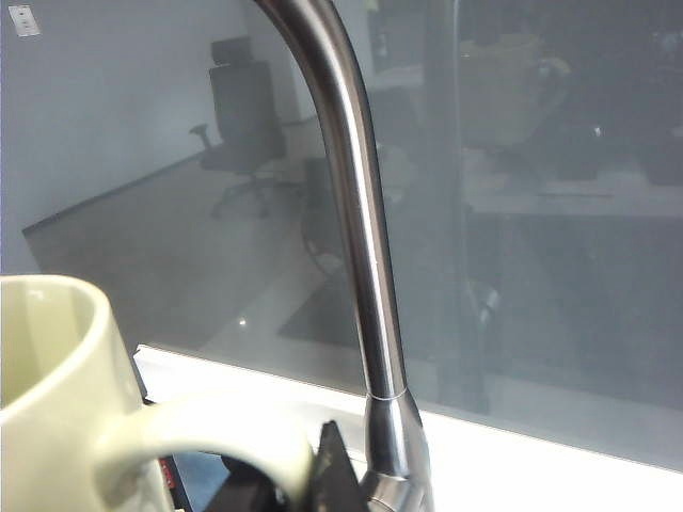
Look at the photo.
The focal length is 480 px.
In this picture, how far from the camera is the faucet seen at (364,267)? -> 10.2 inches
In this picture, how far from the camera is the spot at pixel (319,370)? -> 16.3 inches
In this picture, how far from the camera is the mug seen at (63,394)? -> 3.0 inches
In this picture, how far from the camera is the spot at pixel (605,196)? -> 10.2 inches
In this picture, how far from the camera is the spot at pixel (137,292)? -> 18.9 inches
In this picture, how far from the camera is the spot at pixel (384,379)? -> 11.3 inches
